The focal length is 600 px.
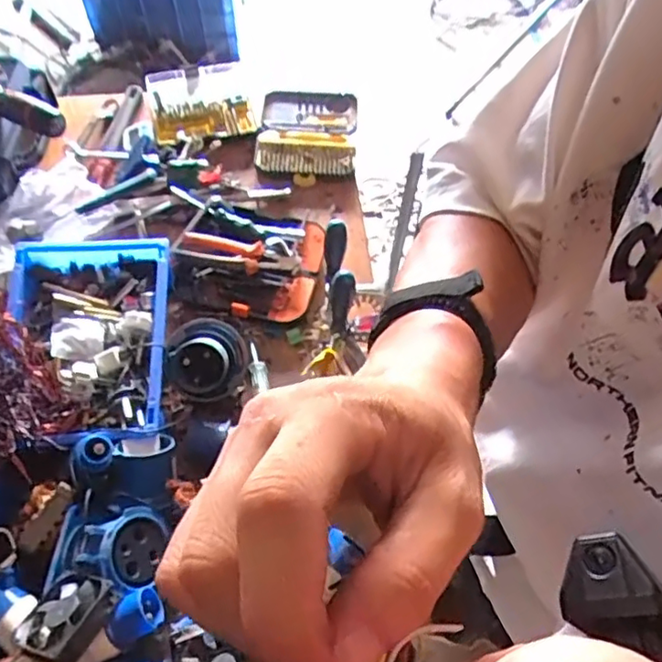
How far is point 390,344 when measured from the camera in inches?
10.91

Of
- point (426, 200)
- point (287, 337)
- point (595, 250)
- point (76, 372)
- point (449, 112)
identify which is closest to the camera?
point (595, 250)

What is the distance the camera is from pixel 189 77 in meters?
1.292

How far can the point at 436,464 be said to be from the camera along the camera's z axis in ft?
0.577

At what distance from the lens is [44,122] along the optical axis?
1.131 metres

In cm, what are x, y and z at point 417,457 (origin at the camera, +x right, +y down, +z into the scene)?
(2.5, 3.7, 17.4)

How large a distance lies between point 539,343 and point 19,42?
2.661 m

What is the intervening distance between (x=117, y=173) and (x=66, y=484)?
0.624 metres

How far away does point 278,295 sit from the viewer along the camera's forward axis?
95.8cm

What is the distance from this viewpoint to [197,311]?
96.7 centimetres

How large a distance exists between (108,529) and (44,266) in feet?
1.488

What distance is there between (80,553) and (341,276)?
1.449 ft

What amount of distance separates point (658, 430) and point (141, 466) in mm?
588

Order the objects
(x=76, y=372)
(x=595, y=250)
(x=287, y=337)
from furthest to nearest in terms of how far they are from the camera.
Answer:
1. (x=287, y=337)
2. (x=76, y=372)
3. (x=595, y=250)

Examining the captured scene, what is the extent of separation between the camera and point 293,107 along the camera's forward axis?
123.5 centimetres

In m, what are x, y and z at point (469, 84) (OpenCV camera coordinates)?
(0.579, -1.030, 2.511)

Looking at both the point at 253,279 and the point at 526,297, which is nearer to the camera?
the point at 526,297

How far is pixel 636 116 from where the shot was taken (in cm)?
29.9

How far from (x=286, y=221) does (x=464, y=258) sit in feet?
2.349

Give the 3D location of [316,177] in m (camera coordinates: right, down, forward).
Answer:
(-0.027, -0.295, 1.158)

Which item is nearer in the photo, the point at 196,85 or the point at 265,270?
the point at 265,270

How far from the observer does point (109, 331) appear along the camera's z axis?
2.746ft

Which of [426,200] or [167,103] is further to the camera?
[167,103]
